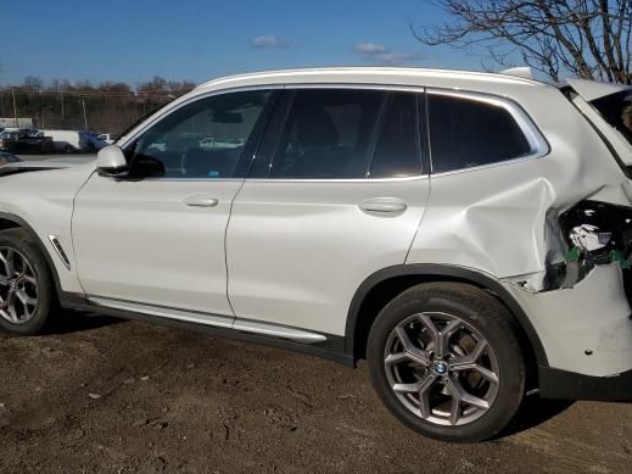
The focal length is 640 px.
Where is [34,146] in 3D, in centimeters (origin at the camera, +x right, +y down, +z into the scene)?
(-2114, -677, 4832)

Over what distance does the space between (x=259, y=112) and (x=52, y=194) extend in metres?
1.59

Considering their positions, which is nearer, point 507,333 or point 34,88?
point 507,333

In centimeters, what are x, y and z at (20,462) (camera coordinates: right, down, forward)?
(-138, 105, 297)

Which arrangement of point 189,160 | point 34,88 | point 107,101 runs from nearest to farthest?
point 189,160 → point 107,101 → point 34,88

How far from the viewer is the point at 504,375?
9.71 feet

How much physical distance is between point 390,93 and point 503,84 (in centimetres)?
58

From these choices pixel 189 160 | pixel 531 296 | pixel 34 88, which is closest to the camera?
pixel 531 296

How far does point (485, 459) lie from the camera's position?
3030mm

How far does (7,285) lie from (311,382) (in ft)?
7.67

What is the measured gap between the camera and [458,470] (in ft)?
9.64

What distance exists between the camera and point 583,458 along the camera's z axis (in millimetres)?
3059

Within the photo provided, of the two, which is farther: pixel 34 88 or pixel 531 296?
pixel 34 88

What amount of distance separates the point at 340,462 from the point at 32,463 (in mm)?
1438

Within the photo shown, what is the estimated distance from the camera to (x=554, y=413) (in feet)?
11.5

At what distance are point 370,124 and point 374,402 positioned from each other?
157 cm

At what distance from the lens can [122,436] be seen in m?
3.22

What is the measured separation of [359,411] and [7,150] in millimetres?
48174

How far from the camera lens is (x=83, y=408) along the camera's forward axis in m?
3.54

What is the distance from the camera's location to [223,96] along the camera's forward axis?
3886mm

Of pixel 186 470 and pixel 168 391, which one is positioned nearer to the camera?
pixel 186 470

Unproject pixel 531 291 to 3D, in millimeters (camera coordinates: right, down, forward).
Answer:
(965, 245, 2837)

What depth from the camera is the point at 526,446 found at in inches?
124
